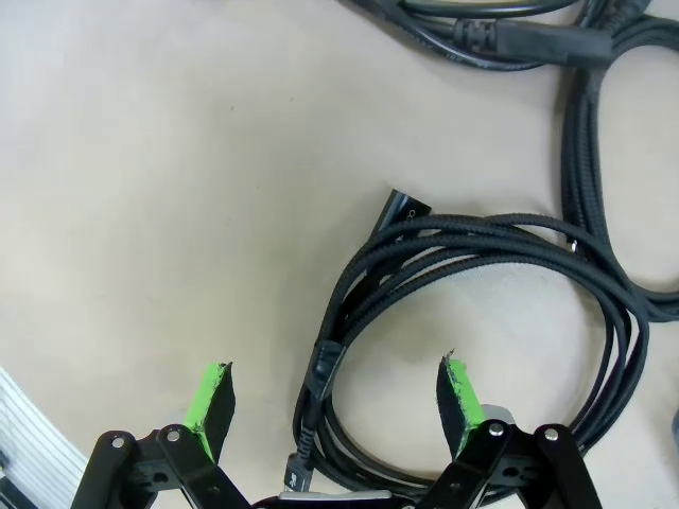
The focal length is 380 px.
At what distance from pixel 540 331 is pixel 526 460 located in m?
0.094

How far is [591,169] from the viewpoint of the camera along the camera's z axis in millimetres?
133

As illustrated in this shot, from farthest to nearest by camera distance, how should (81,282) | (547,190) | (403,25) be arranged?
1. (81,282)
2. (547,190)
3. (403,25)

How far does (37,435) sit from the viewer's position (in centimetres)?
40.3

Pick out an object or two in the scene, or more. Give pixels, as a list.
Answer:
- thicker black cord (508, 41)
- braided cable coil (477, 241)

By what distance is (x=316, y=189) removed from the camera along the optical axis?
15.6cm

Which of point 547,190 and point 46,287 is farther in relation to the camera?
point 46,287

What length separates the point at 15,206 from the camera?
6.59 inches

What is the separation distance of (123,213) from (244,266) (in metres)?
0.067

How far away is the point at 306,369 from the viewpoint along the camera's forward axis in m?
0.176

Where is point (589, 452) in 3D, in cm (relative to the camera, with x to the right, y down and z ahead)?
(15.4, 11.6, 18.1)

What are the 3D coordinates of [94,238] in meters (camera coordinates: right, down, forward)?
(-0.125, -0.014, 0.168)

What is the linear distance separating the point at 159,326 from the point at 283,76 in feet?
0.433

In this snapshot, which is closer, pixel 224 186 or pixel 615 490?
pixel 224 186

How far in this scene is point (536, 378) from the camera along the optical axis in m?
0.170

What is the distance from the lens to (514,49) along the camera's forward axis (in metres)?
0.112

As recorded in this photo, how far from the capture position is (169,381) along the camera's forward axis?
7.27 inches

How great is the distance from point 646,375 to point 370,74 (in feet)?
0.728
